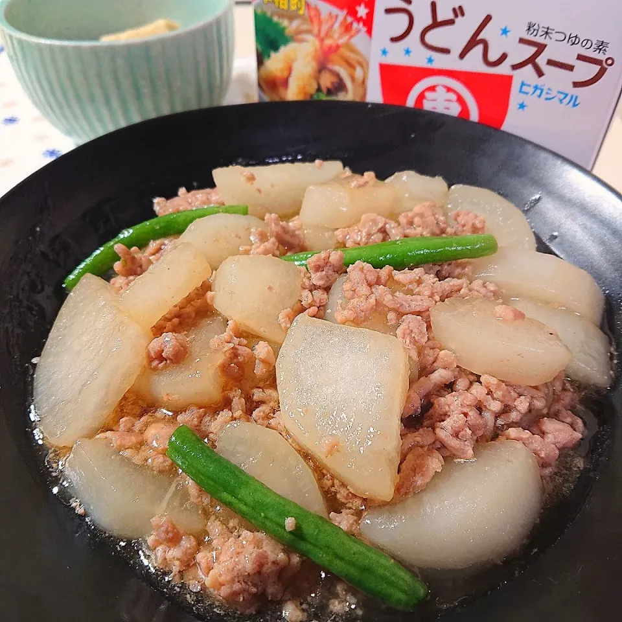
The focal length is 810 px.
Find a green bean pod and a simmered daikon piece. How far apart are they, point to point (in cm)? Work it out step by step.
Green bean pod: pixel (306, 525), depth ≈ 18.0 cm
Simmered daikon piece: pixel (345, 400), depth ≈ 19.0 cm
Difference in the image plane ≈ 2.8 cm
Depth difference = 19.0 − 18.0 = 1.0 cm
Total distance = √(difference in the image plane² + depth difference²) = √(2.8² + 1.0²) = 3.0 cm
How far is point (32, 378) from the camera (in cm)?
21.3
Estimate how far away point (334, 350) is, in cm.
19.7
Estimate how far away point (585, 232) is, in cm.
24.6
